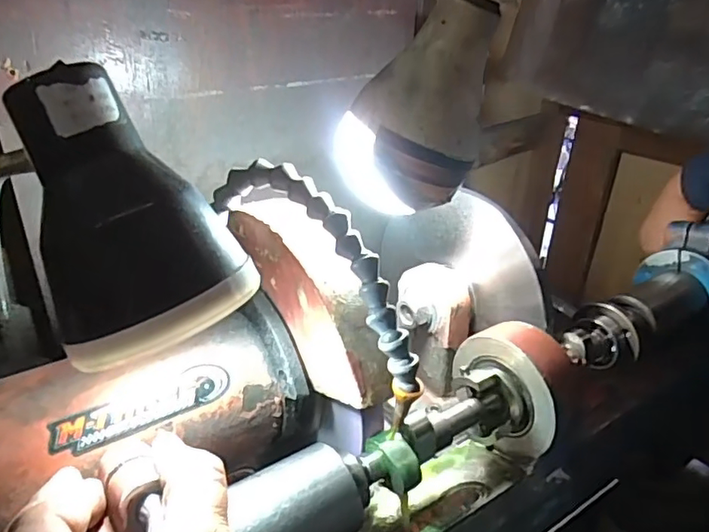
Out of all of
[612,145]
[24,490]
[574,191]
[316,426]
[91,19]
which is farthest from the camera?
[574,191]

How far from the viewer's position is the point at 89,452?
0.275m

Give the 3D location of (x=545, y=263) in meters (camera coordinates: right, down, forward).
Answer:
(0.488, -0.007, 1.453)

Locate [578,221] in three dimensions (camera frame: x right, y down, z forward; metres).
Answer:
(0.545, -0.107, 1.386)

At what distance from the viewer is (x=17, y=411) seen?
0.270 metres

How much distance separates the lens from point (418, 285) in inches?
17.72

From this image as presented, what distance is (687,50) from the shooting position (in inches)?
36.25

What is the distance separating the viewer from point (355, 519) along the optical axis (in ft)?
0.936

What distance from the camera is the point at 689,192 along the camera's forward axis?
0.548m

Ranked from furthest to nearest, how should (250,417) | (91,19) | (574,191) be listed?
(574,191)
(91,19)
(250,417)

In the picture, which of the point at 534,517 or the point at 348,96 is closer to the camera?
the point at 534,517

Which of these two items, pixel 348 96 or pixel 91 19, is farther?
pixel 348 96

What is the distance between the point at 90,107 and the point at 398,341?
0.550ft

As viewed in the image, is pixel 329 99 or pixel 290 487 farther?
pixel 329 99

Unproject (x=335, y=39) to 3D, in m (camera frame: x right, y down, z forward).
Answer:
(-0.021, -0.250, 0.619)

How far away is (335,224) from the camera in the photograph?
0.287m

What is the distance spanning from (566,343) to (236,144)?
0.375 meters

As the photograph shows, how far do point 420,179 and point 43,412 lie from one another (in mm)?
227

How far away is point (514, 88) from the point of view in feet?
3.407

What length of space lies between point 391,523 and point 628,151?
111.8 centimetres

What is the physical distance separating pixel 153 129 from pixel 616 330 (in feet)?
1.433

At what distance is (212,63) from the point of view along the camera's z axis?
1.781ft

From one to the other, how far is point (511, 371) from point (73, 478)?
24.7 centimetres
